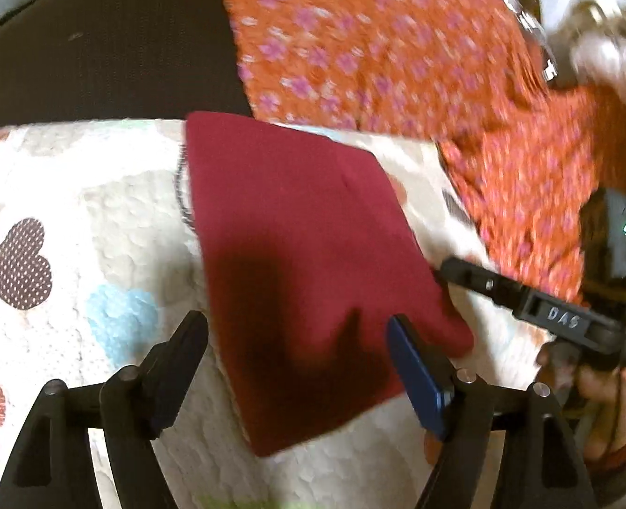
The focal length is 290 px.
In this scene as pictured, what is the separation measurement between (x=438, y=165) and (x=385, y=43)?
29.1 cm

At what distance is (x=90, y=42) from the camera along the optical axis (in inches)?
7.22

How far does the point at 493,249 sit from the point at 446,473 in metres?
0.474

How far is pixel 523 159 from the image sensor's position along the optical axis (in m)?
0.486

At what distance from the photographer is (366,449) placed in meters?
0.159

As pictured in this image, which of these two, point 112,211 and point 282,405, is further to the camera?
point 112,211

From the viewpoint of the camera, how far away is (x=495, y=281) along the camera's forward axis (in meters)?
0.160

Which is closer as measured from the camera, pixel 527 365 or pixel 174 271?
pixel 174 271

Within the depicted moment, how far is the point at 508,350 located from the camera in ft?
1.011

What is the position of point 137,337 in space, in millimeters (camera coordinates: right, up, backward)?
(-110, -54, -152)

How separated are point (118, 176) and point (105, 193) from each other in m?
0.023

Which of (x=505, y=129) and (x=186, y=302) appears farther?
(x=505, y=129)

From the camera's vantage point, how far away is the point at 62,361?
4.71 inches

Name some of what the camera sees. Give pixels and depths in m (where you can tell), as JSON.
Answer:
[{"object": "folded maroon garment", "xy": [300, 258]}, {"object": "heart-print quilt", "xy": [66, 202], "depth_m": 0.171}]

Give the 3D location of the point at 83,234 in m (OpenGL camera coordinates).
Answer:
(-0.174, 0.014, -0.168)

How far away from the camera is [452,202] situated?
44.8 cm

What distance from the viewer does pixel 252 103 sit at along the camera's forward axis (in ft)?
1.172

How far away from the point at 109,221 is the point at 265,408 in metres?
0.178
